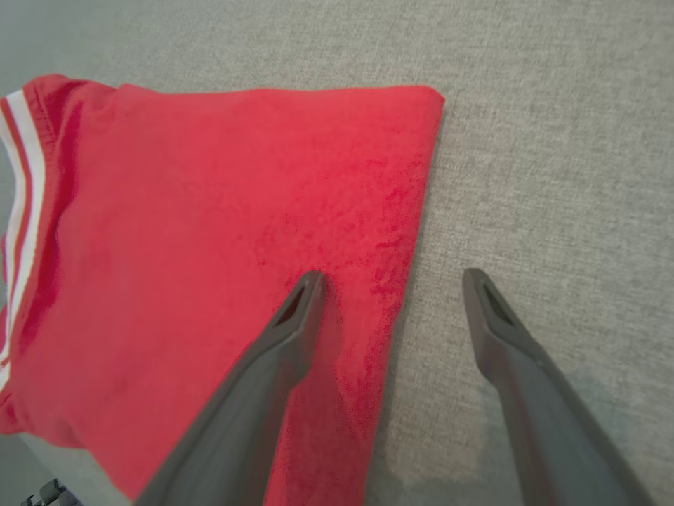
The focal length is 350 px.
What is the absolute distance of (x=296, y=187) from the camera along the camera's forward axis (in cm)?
12.7

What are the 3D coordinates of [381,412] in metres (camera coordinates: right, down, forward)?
(0.014, 0.051, 0.110)

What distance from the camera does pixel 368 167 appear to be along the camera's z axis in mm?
117

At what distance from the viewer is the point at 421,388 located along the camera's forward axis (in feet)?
0.344

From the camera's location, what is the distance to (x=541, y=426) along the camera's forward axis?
0.058 m

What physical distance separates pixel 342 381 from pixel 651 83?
0.452 feet

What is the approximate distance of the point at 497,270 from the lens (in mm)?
102

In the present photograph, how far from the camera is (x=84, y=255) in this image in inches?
6.57

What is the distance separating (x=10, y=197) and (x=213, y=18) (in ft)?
0.607

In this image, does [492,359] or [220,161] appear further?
[220,161]

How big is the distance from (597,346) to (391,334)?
5.9 centimetres

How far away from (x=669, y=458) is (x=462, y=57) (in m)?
0.143

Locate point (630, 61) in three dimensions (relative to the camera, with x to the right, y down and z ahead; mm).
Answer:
(98, -64, 102)

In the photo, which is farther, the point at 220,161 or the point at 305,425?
the point at 220,161

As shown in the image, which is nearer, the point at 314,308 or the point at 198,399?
the point at 314,308

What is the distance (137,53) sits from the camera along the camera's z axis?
0.235 meters

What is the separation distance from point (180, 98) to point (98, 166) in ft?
0.174

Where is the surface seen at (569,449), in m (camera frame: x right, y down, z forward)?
(0.039, 0.033, 0.053)

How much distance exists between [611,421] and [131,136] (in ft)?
0.686

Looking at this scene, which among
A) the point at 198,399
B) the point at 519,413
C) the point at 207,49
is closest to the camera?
the point at 519,413

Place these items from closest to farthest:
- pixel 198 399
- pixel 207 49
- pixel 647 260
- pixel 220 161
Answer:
pixel 647 260 → pixel 198 399 → pixel 220 161 → pixel 207 49

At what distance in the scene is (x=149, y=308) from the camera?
14.2cm

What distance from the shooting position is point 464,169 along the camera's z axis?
0.380ft
